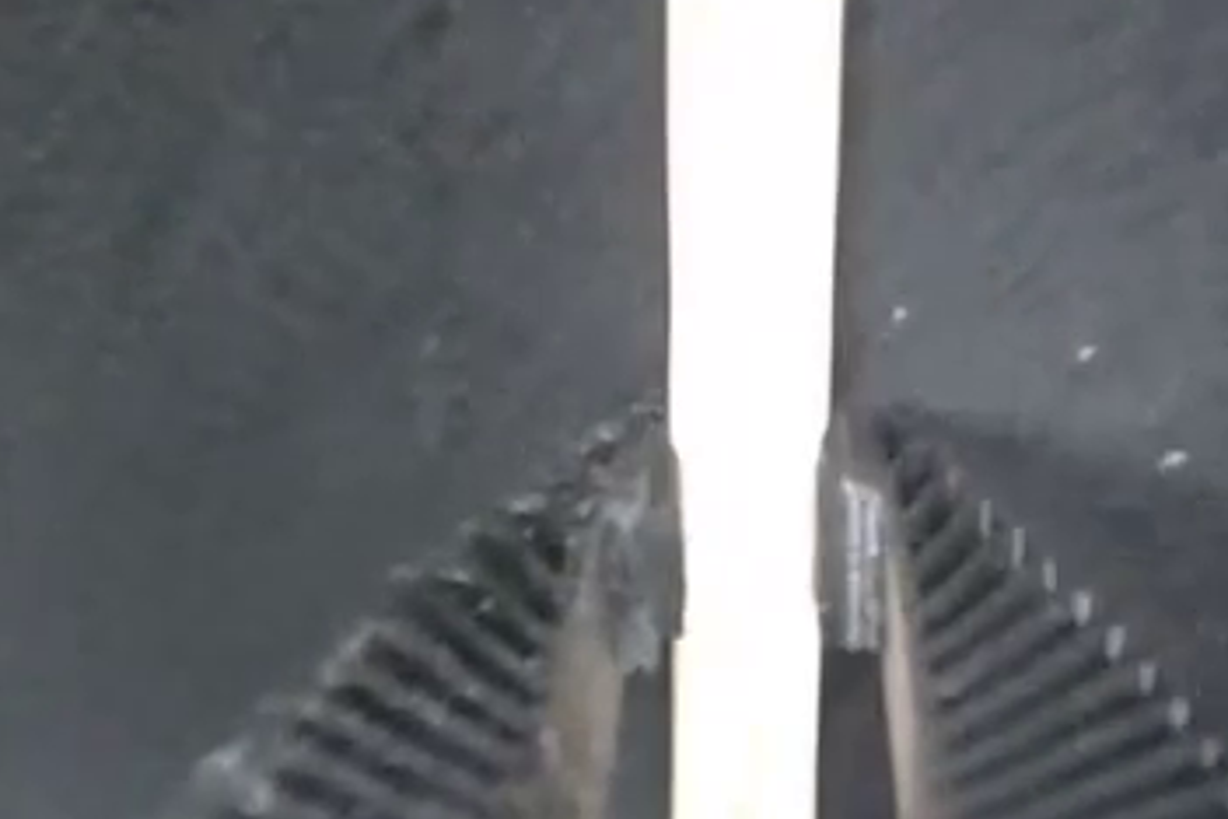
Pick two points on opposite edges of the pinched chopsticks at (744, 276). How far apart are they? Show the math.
Real size ≈ 1.2 cm
Endpoints: (669, 276), (834, 276)
Size in the image = 834 - 669 = 165 px
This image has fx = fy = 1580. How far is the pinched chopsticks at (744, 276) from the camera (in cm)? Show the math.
Depth = focal length × real size / size in the image = 1580 × 1.2 / 165 = 11.5 cm
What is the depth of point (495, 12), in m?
0.110
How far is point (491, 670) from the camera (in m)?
0.097
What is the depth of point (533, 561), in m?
0.105
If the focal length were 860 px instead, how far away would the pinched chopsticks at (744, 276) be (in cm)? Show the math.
Depth = focal length × real size / size in the image = 860 × 1.2 / 165 = 6.3 cm
